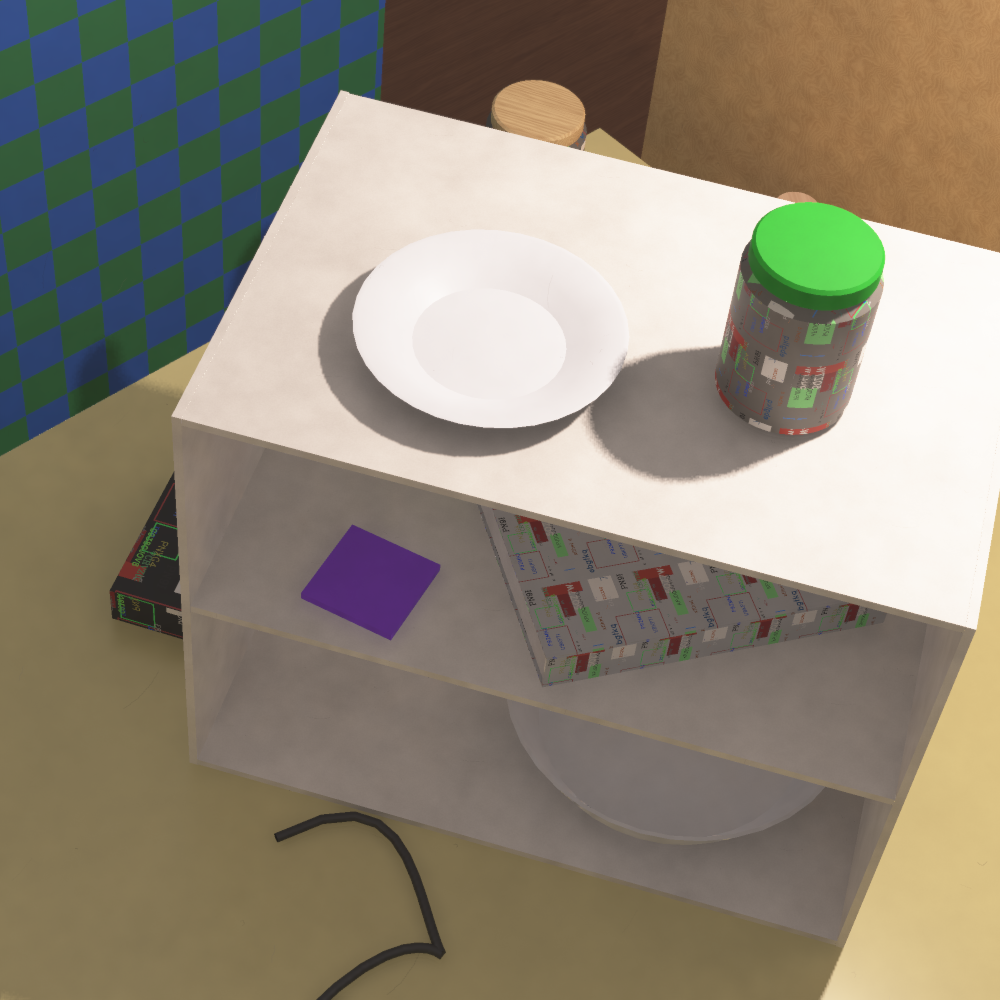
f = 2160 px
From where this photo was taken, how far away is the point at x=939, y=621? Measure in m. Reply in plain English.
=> From the lens, the point at x=939, y=621 is about 1.16 meters away.
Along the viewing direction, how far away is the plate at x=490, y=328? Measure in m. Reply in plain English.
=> The depth of the plate at x=490, y=328 is 1.26 meters.
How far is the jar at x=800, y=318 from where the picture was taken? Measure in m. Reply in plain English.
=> The z-distance from the camera to the jar at x=800, y=318 is 1.16 meters.
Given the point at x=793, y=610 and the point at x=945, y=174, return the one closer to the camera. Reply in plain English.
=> Looking at the point at x=793, y=610 and the point at x=945, y=174, the camera sits closer to the point at x=793, y=610.
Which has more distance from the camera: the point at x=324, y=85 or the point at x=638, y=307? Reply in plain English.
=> Ranking the point at x=638, y=307 and the point at x=324, y=85 by depth, the farther comes out as the point at x=324, y=85.
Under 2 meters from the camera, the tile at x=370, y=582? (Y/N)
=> Y
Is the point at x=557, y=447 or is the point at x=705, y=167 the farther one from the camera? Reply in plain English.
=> Between the point at x=557, y=447 and the point at x=705, y=167, the object deeper in the scene is the point at x=705, y=167.
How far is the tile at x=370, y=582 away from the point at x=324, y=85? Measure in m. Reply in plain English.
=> The tile at x=370, y=582 and the point at x=324, y=85 sit about 0.91 meters from each other.
